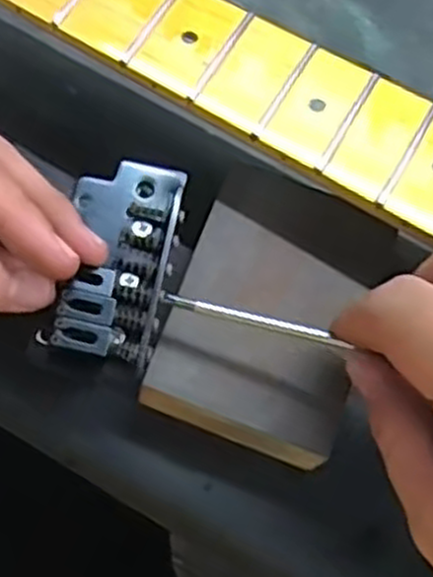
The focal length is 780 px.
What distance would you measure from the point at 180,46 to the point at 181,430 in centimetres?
14.4

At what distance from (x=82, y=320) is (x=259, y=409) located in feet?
0.23

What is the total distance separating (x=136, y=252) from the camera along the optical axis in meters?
0.28

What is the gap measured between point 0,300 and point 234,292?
0.09 m

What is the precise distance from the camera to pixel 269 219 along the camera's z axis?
30.6 cm

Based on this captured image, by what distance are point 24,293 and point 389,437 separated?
0.411 ft

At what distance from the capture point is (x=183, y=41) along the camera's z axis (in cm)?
29.5

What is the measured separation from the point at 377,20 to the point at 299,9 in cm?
3.7

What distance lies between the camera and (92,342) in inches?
10.06

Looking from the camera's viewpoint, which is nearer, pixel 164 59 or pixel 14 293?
pixel 14 293

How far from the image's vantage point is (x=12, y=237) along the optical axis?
0.24m

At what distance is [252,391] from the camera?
0.28 metres

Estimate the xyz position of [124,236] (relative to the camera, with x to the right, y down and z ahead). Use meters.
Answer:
(-0.033, -0.019, 0.278)

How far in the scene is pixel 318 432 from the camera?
0.28 m

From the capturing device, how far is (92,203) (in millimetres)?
284

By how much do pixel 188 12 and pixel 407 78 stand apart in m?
0.12

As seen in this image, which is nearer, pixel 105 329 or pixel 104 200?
pixel 105 329

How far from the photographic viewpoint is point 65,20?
0.29 m

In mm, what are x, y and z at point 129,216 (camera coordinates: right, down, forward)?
(-32, -26, 282)

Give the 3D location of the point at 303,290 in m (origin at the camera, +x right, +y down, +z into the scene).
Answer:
(0.032, 0.001, 0.295)
